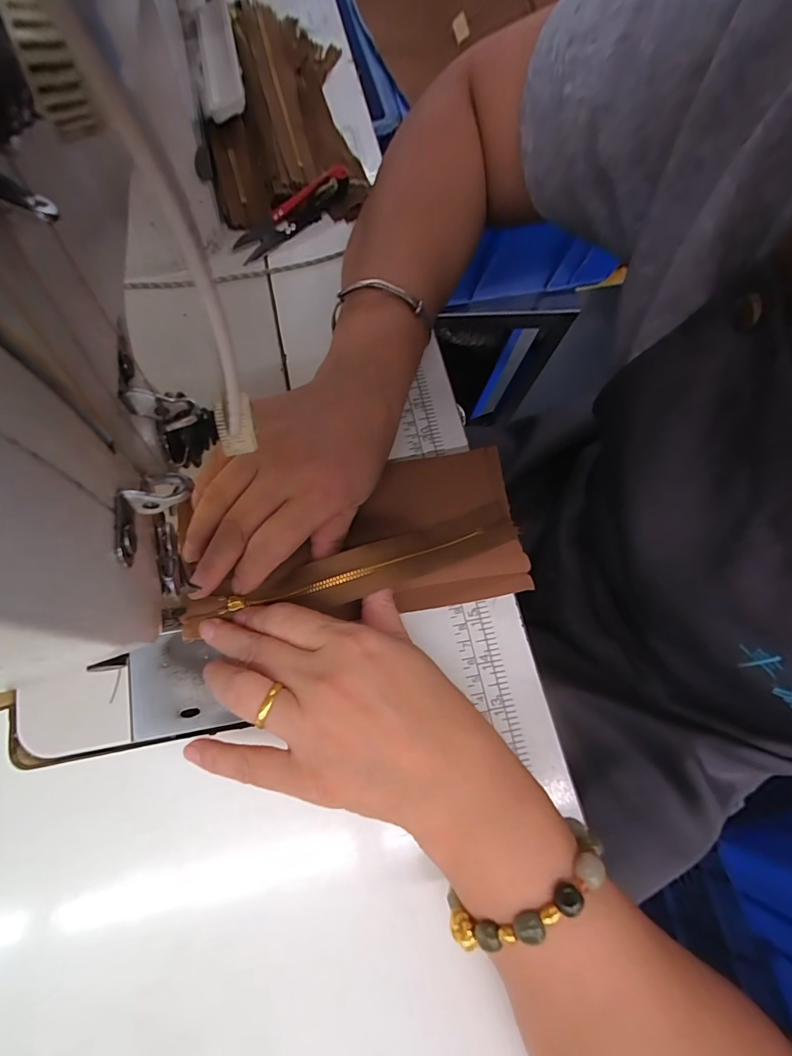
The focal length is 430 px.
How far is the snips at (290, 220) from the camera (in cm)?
33.4
